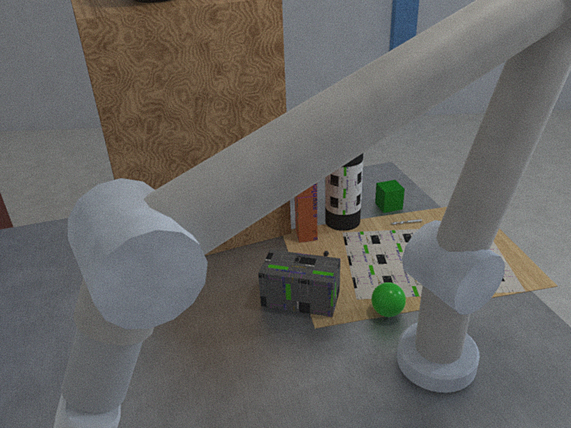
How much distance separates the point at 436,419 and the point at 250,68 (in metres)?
0.62

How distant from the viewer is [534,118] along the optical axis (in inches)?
22.69

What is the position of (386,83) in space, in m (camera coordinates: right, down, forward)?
(0.089, -0.115, 0.455)

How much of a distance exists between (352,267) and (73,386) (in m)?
0.63

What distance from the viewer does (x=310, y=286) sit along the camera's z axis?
2.778ft

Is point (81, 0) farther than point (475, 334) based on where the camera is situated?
Yes

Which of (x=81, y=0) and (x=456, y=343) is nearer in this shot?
(x=456, y=343)

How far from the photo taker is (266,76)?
89.9 centimetres

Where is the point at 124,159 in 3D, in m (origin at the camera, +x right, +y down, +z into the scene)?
(-0.273, -0.092, 0.875)

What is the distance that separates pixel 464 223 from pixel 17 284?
81.7 centimetres

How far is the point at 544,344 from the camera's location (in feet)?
2.64

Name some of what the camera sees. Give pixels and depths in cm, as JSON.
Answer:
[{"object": "ball", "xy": [388, 299], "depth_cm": 83.3}, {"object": "block", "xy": [390, 196], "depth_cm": 112.6}, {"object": "box", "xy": [300, 282], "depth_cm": 84.8}]

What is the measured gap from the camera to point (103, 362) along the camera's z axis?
16.83 inches

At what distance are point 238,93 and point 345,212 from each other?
1.102ft

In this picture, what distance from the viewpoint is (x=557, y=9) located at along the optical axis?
0.51m

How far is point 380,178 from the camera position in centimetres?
128.1

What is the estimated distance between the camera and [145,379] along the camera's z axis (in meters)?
0.78
